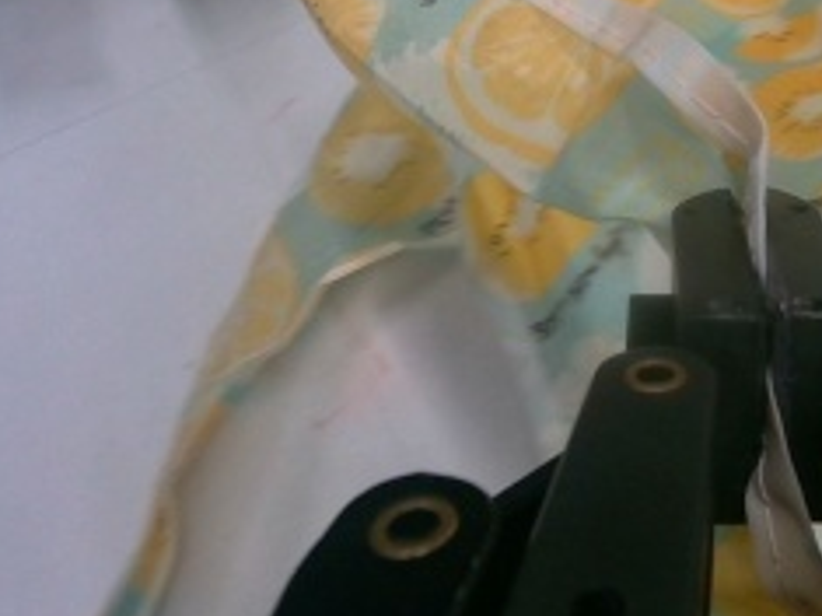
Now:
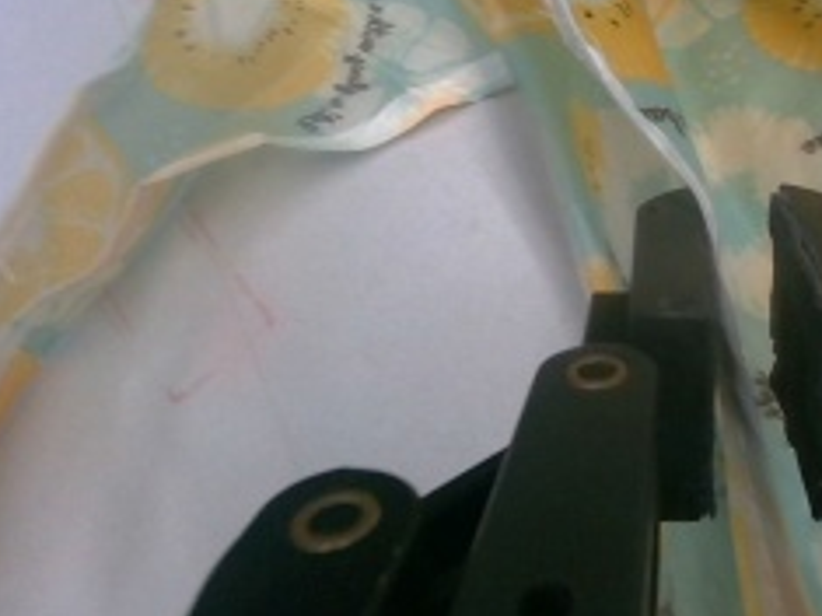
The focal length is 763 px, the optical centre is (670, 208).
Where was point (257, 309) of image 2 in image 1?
[376, 360]
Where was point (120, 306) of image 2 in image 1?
[271, 357]
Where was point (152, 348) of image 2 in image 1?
[298, 388]
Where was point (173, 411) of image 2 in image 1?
[317, 434]
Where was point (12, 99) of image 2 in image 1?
[176, 198]
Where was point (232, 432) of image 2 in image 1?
[362, 449]
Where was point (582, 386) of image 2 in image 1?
on the gripper
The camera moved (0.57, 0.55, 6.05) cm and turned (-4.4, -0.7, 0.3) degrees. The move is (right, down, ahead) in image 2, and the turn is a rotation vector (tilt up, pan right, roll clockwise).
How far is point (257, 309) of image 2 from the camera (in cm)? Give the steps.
In image 1: (376, 360)
Lens distortion: small
Corrected for the turn = (376, 360) rotated by (4.4, 0.7, -0.3) degrees = (391, 301)
Parallax in x = 391 - 257 = 134 px
Pixels from centre = 391 - 670 = -279 px
Depth = (focal length · move right - pixels from centre · move ahead) / parallax = (763 · 0.57 - (-279) · 6.05) / 134 = (434.91 - (-1687.95)) / 134 = 2122.86 / 134 = 15.8 cm
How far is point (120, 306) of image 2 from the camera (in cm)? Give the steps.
In image 1: (271, 357)
Lens distortion: small
Corrected for the turn = (271, 357) rotated by (4.4, 0.7, -0.3) degrees = (288, 298)
Parallax in x = 288 - 120 = 168 px
Pixels from centre = 288 - 670 = -382 px
Depth = (focal length · move right - pixels from centre · move ahead) / parallax = (763 · 0.57 - (-382) · 6.05) / 168 = (434.91 - (-2311.1)) / 168 = 2746.01 / 168 = 16.3 cm
